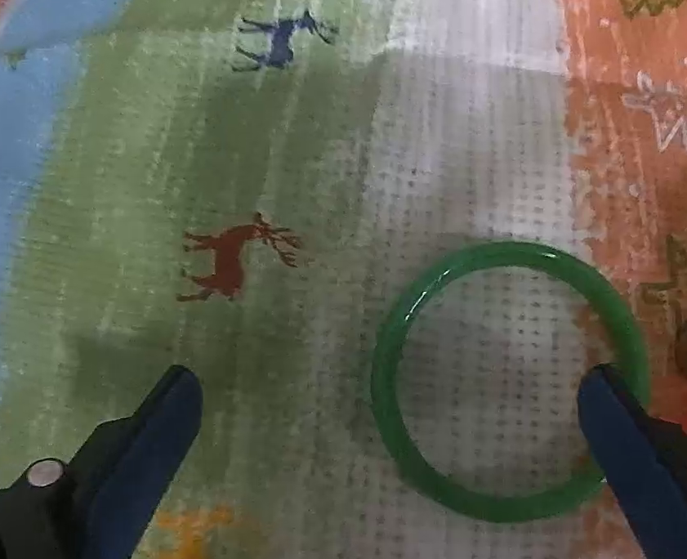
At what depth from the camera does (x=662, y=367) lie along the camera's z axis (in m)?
0.12

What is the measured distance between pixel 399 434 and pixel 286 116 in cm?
10.0

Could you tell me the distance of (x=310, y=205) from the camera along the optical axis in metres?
0.14

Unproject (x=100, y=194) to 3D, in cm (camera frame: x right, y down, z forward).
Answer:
(-8.2, -2.6, 15.2)

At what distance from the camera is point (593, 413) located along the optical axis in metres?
0.10

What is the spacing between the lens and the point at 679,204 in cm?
13.0

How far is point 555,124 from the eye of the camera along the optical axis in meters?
0.14

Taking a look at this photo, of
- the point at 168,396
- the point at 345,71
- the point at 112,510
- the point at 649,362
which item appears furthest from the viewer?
the point at 345,71

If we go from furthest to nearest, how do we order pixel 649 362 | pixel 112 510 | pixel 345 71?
pixel 345 71 > pixel 649 362 > pixel 112 510

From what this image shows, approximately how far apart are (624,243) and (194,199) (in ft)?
0.42

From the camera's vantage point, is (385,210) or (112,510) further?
(385,210)

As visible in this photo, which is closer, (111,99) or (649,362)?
(649,362)

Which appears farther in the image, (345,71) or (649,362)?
(345,71)

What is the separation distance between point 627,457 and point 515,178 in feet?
0.28

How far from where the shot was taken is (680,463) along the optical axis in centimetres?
6.6

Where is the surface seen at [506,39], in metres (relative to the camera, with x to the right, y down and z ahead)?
(0.056, -0.083, 0.154)

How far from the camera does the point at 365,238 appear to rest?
0.14m

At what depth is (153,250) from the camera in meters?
0.14

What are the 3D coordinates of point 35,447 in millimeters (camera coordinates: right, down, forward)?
(-97, 54, 130)

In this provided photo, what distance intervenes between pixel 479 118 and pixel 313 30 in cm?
6.7

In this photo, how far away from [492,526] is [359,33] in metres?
0.16

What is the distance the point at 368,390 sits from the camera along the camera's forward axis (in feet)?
0.41

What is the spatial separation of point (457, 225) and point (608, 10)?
0.12 meters
